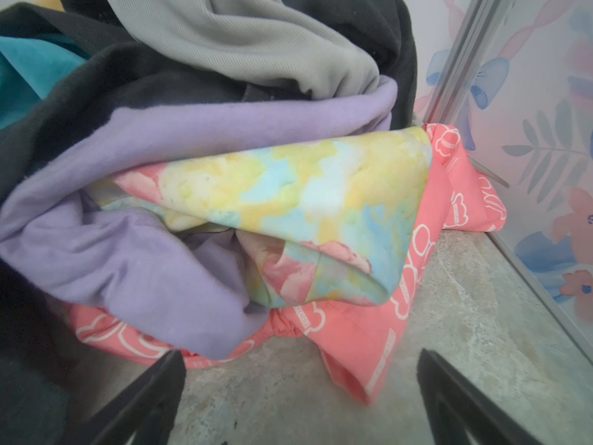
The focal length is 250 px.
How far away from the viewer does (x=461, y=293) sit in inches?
8.60

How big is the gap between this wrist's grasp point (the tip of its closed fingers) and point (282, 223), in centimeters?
5.1

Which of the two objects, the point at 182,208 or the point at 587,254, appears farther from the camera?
the point at 587,254

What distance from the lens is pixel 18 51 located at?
15.2cm

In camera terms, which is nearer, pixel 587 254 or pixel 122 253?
pixel 122 253

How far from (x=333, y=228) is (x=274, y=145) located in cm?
4.9

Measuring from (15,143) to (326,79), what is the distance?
14.4cm

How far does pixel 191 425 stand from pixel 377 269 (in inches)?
5.30

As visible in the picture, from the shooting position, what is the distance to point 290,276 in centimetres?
10.9

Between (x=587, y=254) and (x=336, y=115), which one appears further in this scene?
(x=587, y=254)

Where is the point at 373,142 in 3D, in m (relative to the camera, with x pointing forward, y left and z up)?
(0.125, -0.039, 0.038)

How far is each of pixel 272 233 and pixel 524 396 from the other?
0.676ft

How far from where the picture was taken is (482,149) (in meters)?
0.374

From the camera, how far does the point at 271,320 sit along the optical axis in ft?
0.520

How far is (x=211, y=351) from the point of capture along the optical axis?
0.379 feet

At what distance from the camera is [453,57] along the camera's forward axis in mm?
393

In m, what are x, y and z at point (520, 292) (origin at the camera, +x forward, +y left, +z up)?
(0.224, -0.205, -0.060)

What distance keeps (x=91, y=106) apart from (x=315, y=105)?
11.6cm

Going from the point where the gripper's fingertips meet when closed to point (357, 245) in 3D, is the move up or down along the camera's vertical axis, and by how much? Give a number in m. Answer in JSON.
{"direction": "up", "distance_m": 0.042}

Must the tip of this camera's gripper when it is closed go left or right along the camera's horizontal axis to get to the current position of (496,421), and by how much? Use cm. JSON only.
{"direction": "right", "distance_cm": 5.0}

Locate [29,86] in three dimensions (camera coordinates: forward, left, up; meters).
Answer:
(0.160, 0.168, 0.080)

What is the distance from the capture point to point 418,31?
0.379 meters

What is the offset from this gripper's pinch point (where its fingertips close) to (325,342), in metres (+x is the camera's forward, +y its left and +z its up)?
(0.050, -0.016, -0.015)

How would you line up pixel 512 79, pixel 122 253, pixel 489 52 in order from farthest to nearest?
pixel 489 52, pixel 512 79, pixel 122 253

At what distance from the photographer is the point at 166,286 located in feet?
0.368

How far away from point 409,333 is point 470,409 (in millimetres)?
129

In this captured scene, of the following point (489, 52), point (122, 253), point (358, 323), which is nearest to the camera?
point (122, 253)
